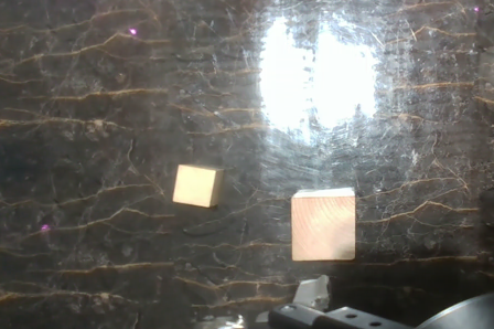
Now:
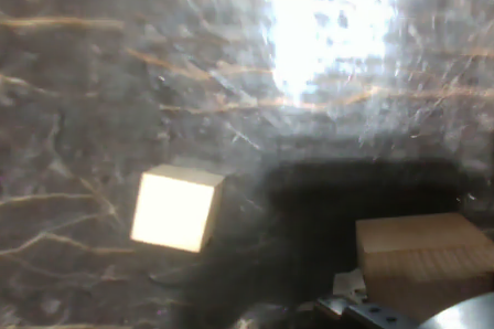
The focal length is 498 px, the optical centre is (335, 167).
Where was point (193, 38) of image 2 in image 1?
[205, 94]
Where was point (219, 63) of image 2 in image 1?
[219, 107]
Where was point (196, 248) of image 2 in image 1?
[207, 205]
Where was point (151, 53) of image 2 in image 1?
[182, 104]
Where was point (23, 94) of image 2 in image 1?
[114, 130]
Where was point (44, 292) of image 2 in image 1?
[123, 242]
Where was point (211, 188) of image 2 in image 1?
[214, 171]
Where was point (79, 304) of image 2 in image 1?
[144, 249]
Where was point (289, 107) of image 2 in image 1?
[258, 128]
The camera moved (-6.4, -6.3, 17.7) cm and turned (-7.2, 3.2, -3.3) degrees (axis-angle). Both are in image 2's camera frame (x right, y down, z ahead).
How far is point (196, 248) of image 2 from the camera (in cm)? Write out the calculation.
Same point in image 1: (207, 205)
Lens distortion: small
Without the rotation = (207, 205) rotated by (7.2, -3.2, 3.3) degrees = (177, 134)
Disparity in y = 134 - 248 = -114 px
Pixels from centre = 134 - 167 = -33 px
Depth = (focal length * move down - pixels from centre * move ahead) / disparity = (498 * (-6.3) - (-33) * 17.7) / (-114) = (-3137.4 - (-584.1)) / (-114) = -2553.3 / (-114) = 22.4 cm
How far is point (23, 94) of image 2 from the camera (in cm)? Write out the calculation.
Same point in image 1: (114, 130)
Lens distortion: small
Without the rotation = (114, 130) rotated by (7.2, -3.2, 3.3) degrees = (80, 50)
Disparity in x = 80 - 23 = 57 px
Pixels from centre = 80 - 335 = -255 px
Depth = (focal length * move right - pixels from centre * move ahead) / disparity = (498 * (-6.4) - (-255) * 17.7) / 57 = (-3187.2 - (-4513.5)) / 57 = 1326.3 / 57 = 23.3 cm
